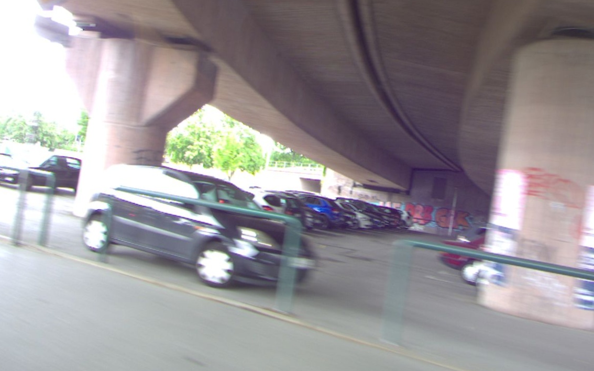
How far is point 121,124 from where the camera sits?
13.4 metres

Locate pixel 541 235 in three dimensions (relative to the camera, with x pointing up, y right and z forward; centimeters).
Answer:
(-81, 409, 832)

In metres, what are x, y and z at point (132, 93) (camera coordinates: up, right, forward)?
(2.22, -4.11, 13.42)

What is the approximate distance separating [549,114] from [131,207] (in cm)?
690

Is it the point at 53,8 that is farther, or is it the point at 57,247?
the point at 57,247

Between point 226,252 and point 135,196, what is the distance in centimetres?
183

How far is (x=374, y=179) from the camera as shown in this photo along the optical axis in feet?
138

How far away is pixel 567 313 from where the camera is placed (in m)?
8.12

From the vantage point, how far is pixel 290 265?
262 inches

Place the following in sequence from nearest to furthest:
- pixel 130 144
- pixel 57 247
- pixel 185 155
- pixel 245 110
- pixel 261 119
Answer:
pixel 57 247 < pixel 130 144 < pixel 245 110 < pixel 261 119 < pixel 185 155

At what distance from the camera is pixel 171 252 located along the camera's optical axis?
7233 mm

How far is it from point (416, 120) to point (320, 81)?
7935 mm

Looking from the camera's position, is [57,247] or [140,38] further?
[140,38]

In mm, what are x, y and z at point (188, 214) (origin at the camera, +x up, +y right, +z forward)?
(-382, -1445, 7136)

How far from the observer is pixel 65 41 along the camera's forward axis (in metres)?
7.66

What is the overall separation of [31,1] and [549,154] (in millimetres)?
8063

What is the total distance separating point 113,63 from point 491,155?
51.9ft

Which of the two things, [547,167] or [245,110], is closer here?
[547,167]

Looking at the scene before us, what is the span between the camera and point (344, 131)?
30.4m

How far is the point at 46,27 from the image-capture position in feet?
24.5

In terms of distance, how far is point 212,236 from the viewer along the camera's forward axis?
270 inches

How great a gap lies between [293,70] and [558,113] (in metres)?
14.6

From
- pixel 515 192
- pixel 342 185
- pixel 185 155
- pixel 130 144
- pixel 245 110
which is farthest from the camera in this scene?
pixel 185 155
